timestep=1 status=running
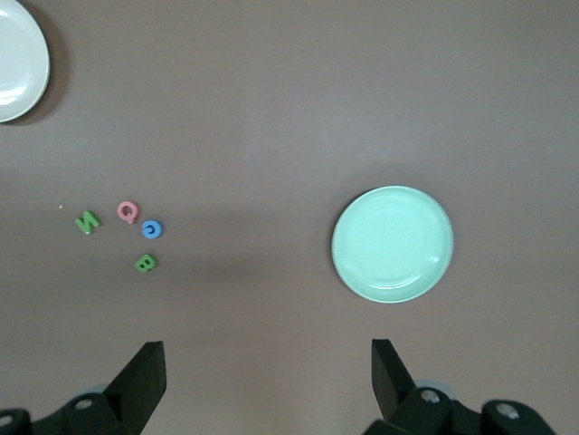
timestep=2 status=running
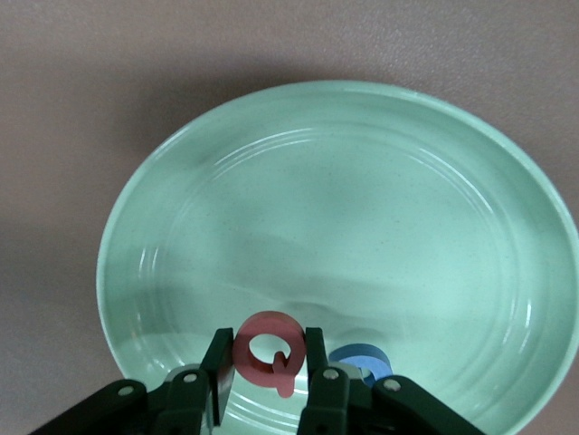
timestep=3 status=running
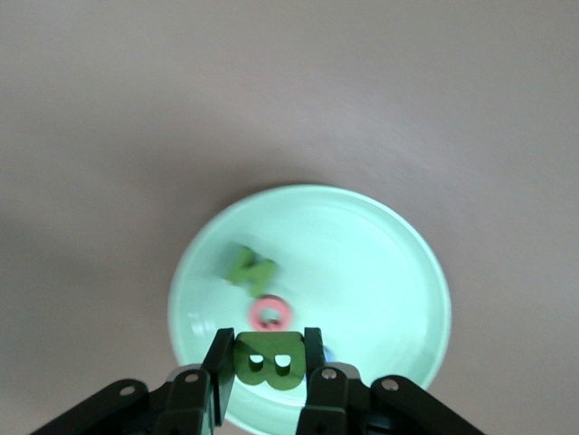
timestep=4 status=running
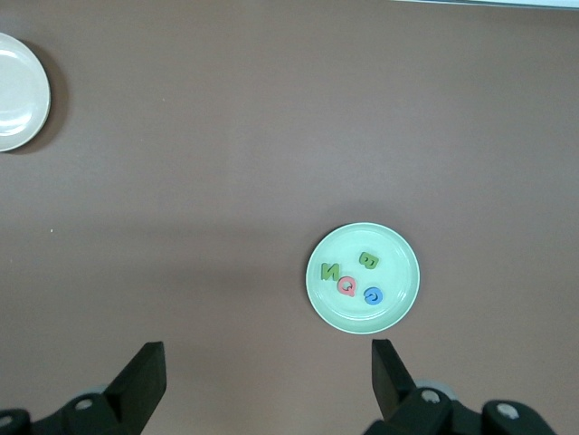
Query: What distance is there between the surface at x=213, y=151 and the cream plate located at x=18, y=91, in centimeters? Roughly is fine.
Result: 35 centimetres.
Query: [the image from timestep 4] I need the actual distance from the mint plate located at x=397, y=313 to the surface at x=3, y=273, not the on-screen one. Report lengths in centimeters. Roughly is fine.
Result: 72 centimetres.
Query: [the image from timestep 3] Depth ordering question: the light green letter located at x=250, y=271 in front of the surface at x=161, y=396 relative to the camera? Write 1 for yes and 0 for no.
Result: 0
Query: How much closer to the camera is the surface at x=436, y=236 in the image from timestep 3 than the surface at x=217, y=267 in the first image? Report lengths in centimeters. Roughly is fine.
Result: 35 centimetres.
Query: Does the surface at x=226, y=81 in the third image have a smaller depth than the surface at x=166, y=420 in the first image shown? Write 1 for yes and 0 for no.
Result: 1
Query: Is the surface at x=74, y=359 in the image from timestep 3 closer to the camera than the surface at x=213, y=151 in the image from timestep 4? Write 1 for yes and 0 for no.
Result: 1
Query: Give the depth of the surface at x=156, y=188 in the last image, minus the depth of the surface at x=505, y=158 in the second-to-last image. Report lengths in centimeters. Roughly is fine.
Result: 37 centimetres.
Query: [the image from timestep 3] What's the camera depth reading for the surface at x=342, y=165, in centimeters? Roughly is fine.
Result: 25 centimetres.
